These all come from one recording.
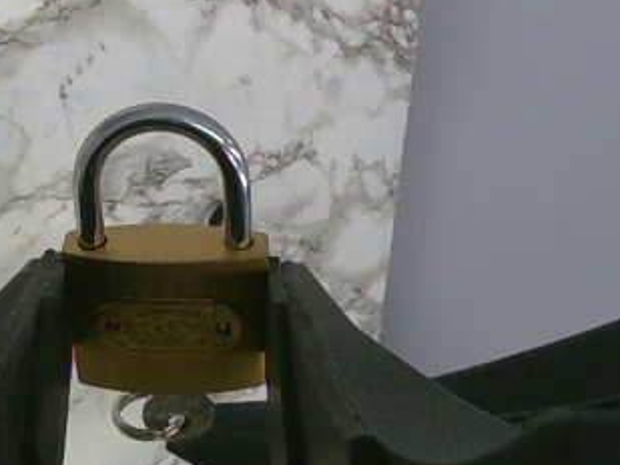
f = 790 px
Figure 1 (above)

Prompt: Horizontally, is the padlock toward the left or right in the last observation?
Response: left

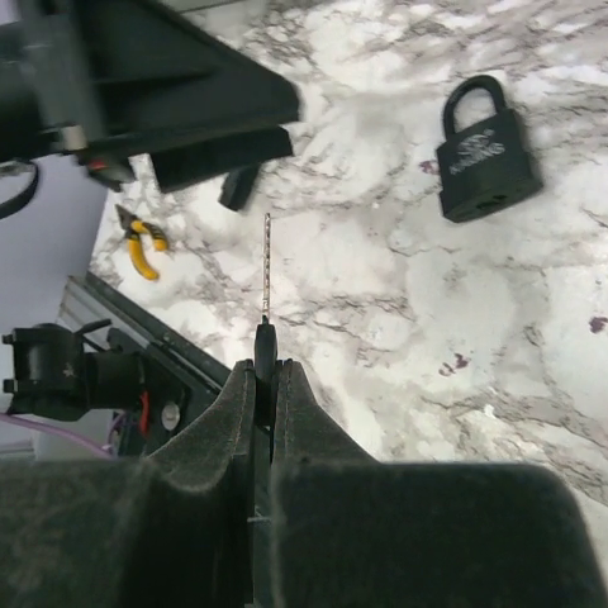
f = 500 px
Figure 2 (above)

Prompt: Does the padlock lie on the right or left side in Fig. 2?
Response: right

